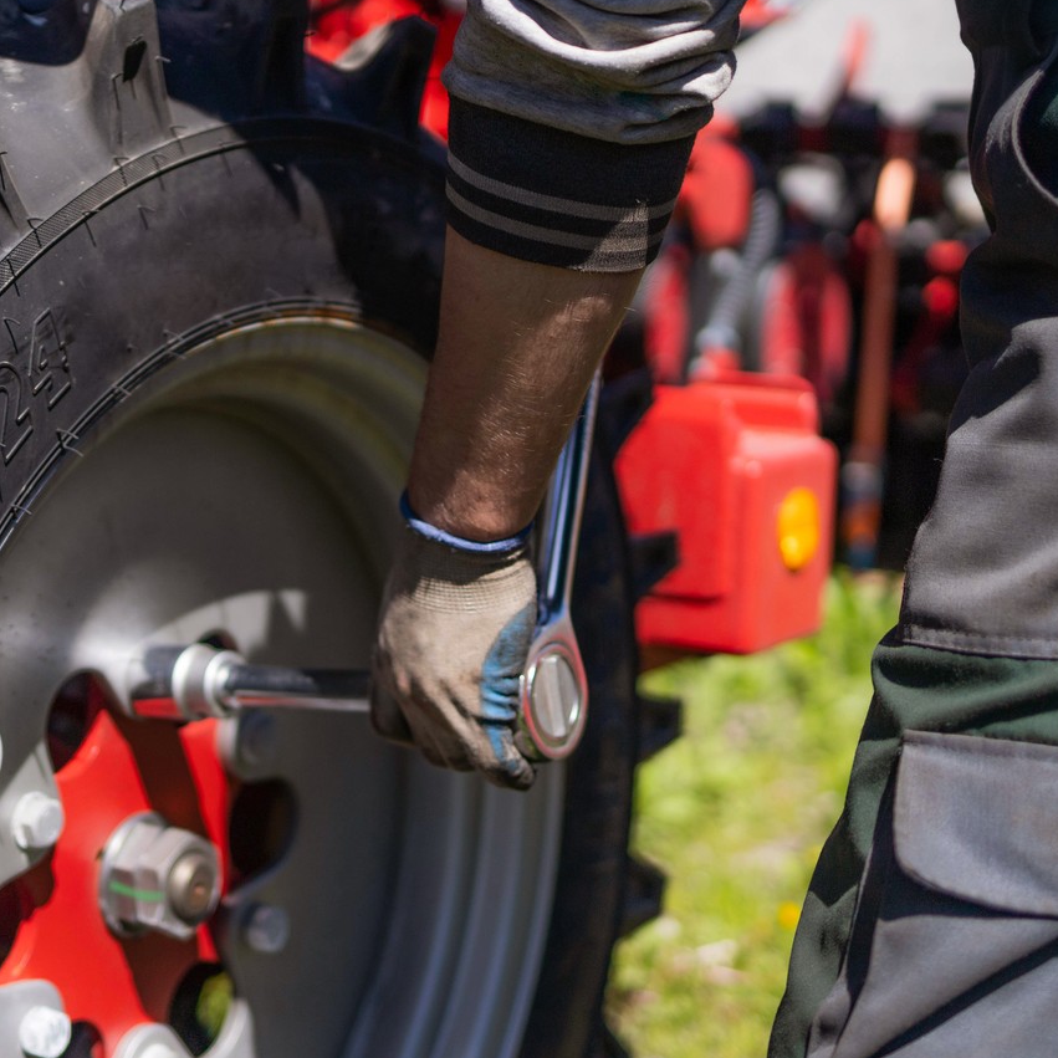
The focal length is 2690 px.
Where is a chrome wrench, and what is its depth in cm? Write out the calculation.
Location: (352, 686)
Edges: (142, 715), (566, 591)
Size in the image = √((566 − 142)² + (715 − 591)²) = 442 px
True size ≈ 25.6 cm
Distance = focal length × true size ÷ size in the image = 2690 × 25.6 ÷ 442 = 155.8 cm
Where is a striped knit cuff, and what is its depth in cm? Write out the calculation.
Location: (560, 190)
Edges: (446, 167), (669, 214)
Size in the image = √((669 − 446)² + (214 − 167)²) = 228 px
True size ≈ 11.0 cm
Distance = focal length × true size ÷ size in the image = 2690 × 11.0 ÷ 228 = 129.8 cm
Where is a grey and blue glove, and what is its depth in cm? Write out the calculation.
Location: (456, 650)
Edges: (445, 531), (464, 770)
Size in the image = √((464 − 445)² + (770 − 531)²) = 240 px
True size ≈ 12.9 cm
Distance = focal length × true size ÷ size in the image = 2690 × 12.9 ÷ 240 = 144.6 cm
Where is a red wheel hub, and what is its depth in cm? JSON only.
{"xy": [72, 875], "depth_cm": 161.3}
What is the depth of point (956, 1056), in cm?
125.0
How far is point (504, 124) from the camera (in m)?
1.299
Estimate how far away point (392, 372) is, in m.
1.651
